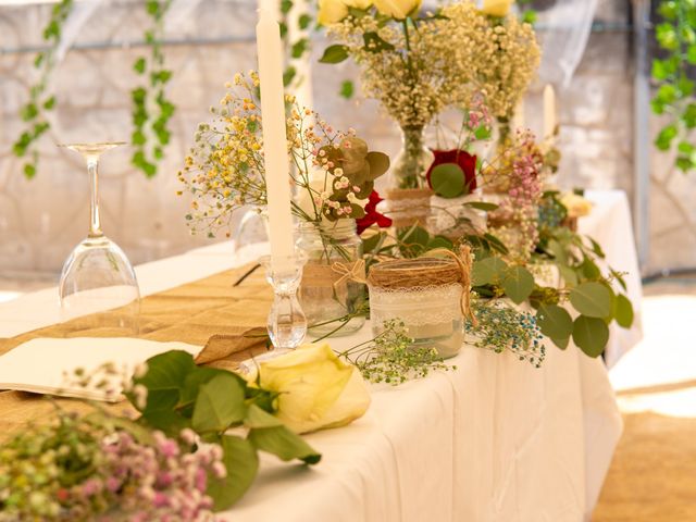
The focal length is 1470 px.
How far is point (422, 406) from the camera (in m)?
1.40
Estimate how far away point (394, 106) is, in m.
2.06
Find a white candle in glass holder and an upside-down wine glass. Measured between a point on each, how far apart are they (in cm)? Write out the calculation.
White candle in glass holder: pixel (274, 137), depth ≈ 144.4 cm
Upside-down wine glass: pixel (98, 269), depth ≈ 161.6 cm
Difference in the image plane ≈ 24.1 cm
Depth difference = 161.6 − 144.4 = 17.2 cm
Distance = √(difference in the image plane² + depth difference²) = √(24.1² + 17.2²) = 29.6 cm
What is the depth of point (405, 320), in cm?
150.6
